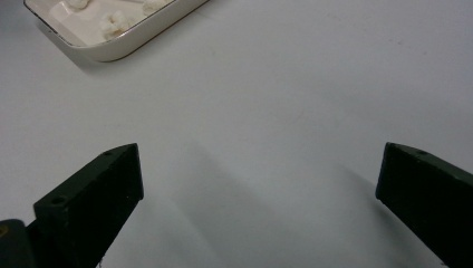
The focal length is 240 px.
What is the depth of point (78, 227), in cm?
5.6
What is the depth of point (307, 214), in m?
0.100
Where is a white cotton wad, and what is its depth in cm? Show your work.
Position in the image: (115, 24)
Opposite edges: (102, 30), (125, 17)
Size in the image = sqrt((125 - 102)^2 + (30 - 17)^2) = 26 px
Real size ≈ 2.0 cm
Distance from the camera = focal length * real size / size in the image = 240 * 2.0 / 26 = 18.5 cm
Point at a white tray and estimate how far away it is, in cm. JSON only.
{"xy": [73, 24], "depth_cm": 21.4}
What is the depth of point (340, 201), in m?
0.102
